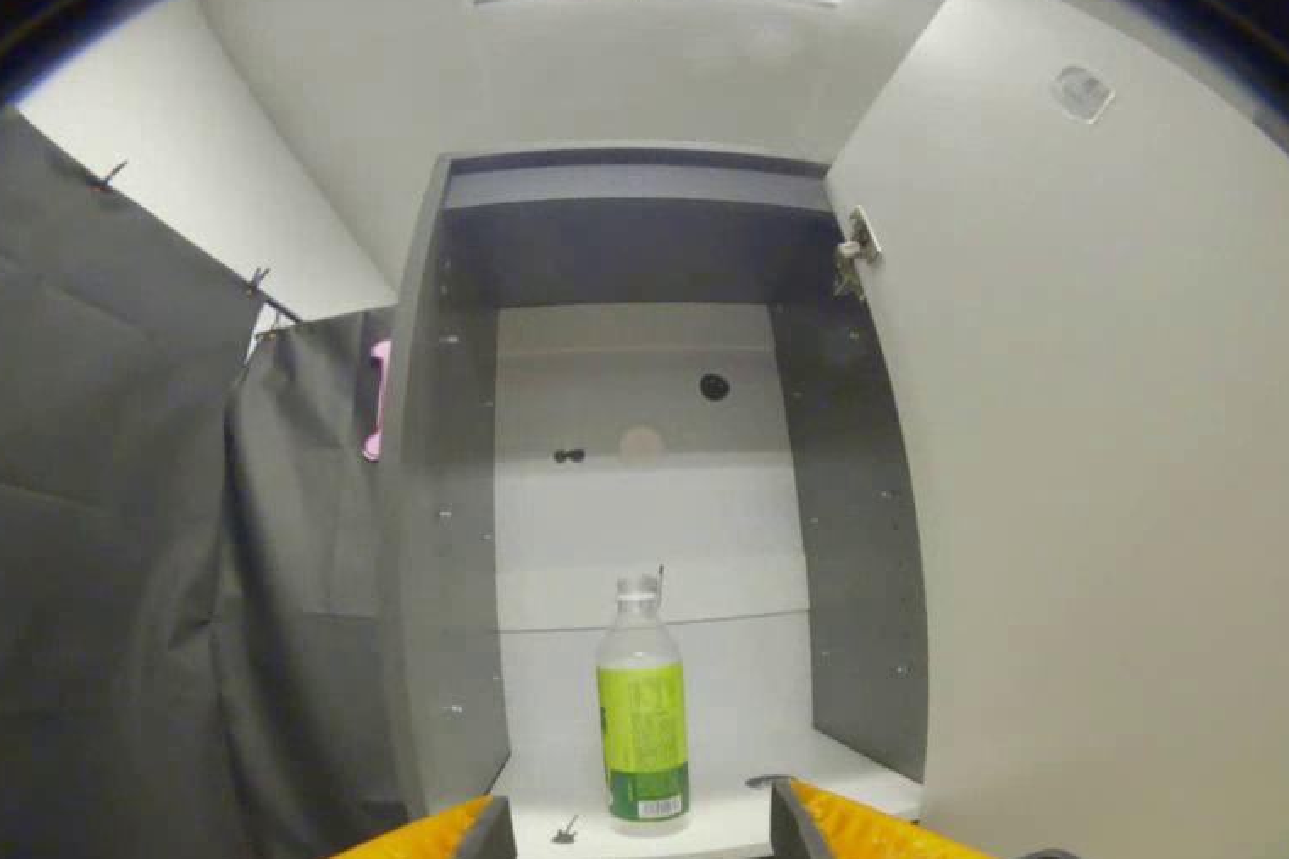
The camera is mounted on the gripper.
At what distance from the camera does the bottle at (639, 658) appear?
37.3 cm
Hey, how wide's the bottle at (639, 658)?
6.1 cm
